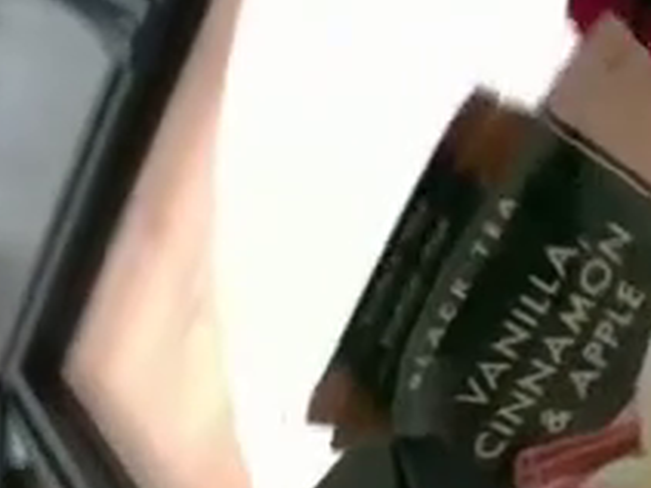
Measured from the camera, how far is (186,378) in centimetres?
34.7

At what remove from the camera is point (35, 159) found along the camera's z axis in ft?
7.362

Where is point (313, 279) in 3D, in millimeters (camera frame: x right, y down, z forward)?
(-4, 11, 304)

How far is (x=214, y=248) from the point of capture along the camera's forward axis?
0.344 meters

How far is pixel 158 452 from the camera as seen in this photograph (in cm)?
35.2

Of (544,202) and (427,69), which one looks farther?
(427,69)

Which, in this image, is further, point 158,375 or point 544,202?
point 158,375

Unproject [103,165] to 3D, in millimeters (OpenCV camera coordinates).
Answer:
(-85, -30, 384)

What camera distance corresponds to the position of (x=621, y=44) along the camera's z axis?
0.135 metres

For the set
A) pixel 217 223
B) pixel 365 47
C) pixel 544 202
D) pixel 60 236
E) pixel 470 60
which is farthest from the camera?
pixel 60 236

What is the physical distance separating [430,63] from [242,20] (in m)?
0.093

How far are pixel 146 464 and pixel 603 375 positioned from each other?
0.820 ft

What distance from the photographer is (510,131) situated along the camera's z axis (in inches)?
5.54

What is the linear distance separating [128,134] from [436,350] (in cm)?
25.5

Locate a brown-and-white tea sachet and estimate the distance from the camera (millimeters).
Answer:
[643, 353], 138 millimeters

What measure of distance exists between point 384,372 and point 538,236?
1.29 inches

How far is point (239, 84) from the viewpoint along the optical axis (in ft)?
1.132

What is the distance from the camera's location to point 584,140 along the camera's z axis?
0.445ft
